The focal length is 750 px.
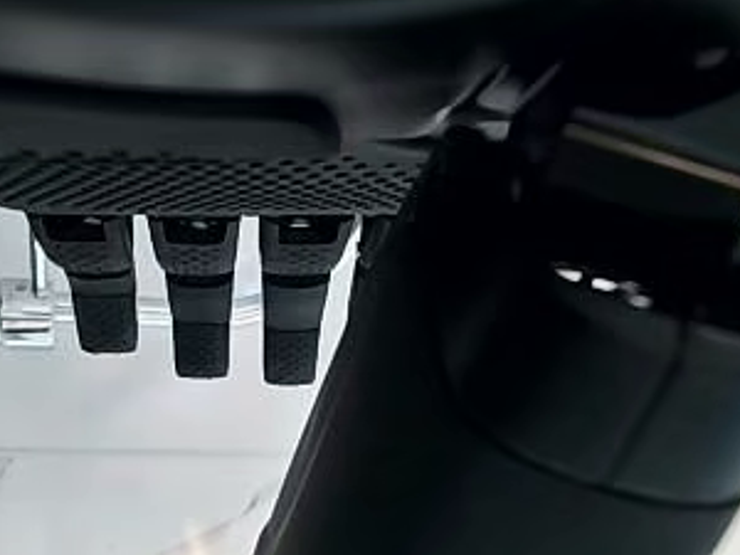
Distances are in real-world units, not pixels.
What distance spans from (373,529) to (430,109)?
0.124 feet

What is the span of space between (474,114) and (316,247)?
88 millimetres

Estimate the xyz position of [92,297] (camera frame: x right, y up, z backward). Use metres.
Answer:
(-0.060, -0.004, -0.156)

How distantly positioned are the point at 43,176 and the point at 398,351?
5.1cm

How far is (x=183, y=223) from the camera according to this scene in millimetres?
154

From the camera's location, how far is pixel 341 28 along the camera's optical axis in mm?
59

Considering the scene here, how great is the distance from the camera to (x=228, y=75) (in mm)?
63

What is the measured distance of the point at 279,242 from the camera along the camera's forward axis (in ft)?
0.51

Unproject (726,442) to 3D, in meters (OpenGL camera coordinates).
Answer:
(0.027, -0.013, -0.062)

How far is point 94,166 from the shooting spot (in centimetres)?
8.6

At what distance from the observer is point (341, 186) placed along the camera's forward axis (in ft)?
0.31

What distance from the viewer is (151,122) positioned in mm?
68

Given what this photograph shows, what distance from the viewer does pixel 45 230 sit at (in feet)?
0.38

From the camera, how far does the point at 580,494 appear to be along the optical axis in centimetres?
6.3

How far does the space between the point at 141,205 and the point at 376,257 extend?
46 mm

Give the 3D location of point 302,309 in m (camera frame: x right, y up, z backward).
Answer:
(-0.017, -0.008, -0.181)

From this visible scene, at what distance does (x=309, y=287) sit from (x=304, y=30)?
11.8cm

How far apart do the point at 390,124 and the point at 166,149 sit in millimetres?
24
